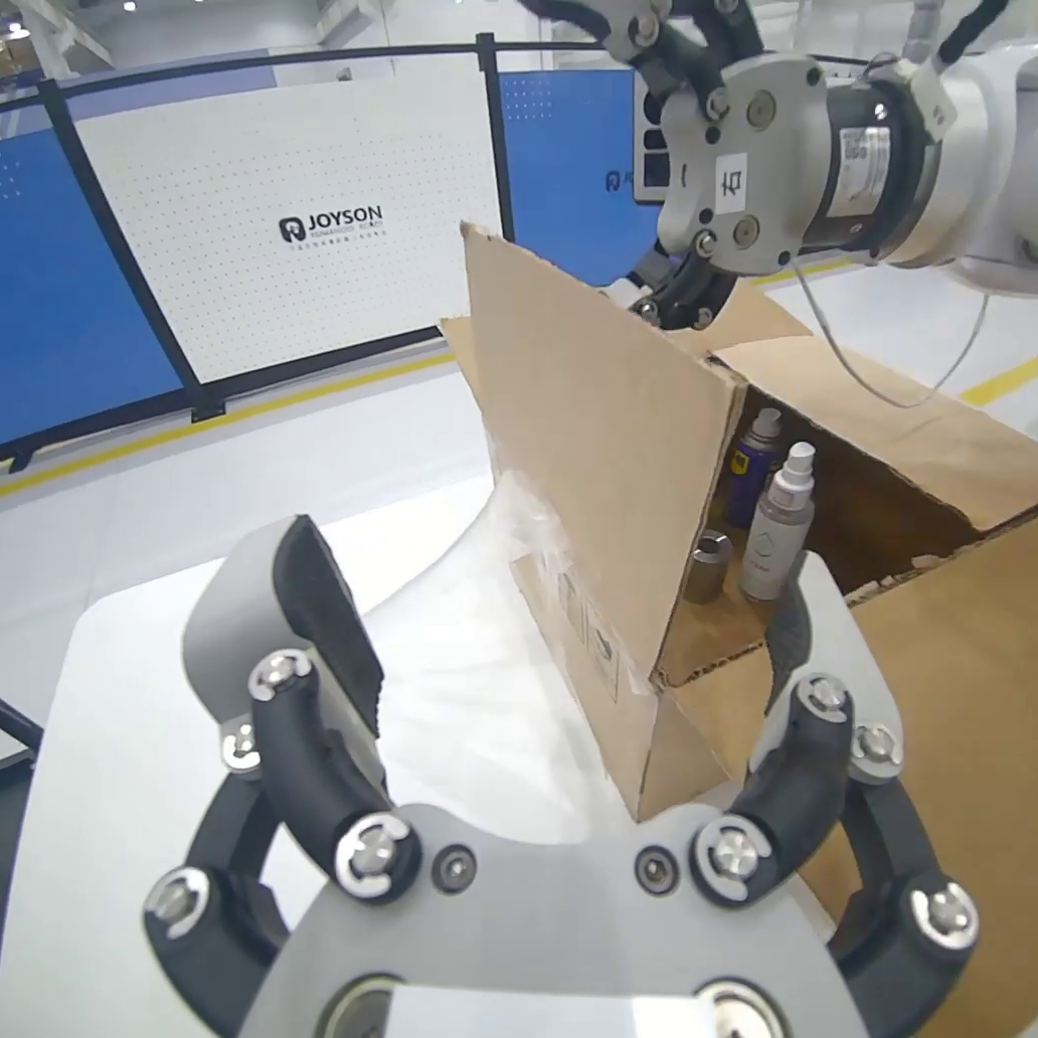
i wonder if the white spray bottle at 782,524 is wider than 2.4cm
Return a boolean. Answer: true
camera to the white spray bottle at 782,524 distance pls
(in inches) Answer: It's 13.4in away.
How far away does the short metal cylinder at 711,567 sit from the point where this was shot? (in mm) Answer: 372mm from the camera.
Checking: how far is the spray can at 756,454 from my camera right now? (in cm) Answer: Estimated at 40.3cm.
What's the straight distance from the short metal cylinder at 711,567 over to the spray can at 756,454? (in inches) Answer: Around 4.3in, point to point.
